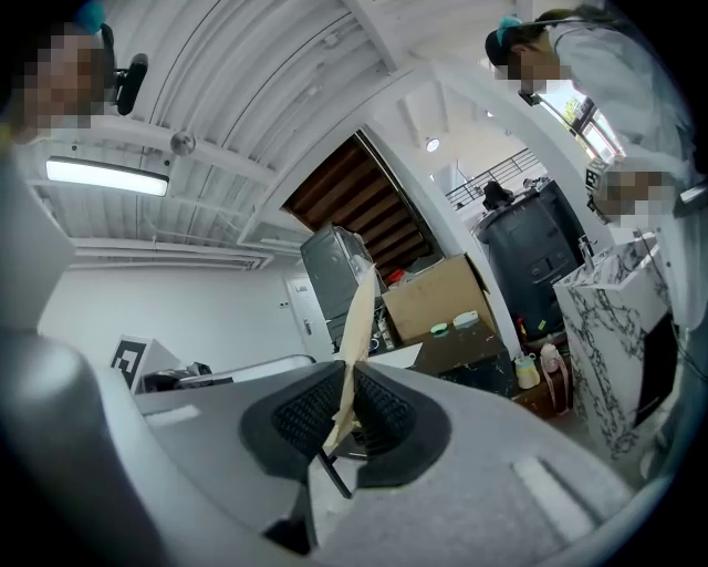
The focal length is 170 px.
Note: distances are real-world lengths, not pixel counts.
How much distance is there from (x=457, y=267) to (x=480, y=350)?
508 millimetres

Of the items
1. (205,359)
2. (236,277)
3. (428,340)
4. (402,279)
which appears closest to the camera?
(428,340)

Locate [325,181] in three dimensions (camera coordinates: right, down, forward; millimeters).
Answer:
(-308, -1166, 1802)

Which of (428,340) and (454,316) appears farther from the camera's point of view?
(454,316)

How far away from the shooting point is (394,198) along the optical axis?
2.015 meters

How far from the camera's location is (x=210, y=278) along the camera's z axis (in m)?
2.062

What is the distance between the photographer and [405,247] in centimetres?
260.7

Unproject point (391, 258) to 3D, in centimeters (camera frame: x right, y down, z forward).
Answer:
(66.0, -35.2, 275.1)

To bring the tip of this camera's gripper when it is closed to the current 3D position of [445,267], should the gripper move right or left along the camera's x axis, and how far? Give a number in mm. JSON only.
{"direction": "right", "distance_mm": 491}

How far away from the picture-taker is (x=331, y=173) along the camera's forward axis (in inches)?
67.94

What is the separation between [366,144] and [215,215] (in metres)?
2.046

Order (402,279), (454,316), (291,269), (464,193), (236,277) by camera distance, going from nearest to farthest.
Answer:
(454,316) < (402,279) < (236,277) < (291,269) < (464,193)

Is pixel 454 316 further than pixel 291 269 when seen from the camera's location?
No

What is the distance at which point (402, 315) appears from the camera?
3.045 ft

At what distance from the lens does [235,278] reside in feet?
7.835

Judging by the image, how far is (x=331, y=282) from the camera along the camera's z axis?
150.1 centimetres

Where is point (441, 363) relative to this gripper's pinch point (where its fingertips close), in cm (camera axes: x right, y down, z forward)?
(27.2, 19.5, 32.0)

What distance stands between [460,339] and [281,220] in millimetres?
2310

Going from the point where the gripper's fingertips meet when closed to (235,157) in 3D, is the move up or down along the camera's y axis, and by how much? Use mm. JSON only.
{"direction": "up", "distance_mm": 1205}

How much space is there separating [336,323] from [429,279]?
933mm

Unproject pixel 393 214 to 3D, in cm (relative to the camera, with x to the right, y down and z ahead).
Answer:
(59.3, -93.2, 226.0)

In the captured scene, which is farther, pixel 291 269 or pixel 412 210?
pixel 291 269

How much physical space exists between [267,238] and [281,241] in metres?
0.230

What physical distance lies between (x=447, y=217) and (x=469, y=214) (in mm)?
4899

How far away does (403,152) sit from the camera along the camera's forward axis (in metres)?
1.085

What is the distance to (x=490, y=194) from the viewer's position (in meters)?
0.901

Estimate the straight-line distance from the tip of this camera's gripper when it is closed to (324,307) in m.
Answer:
1.471
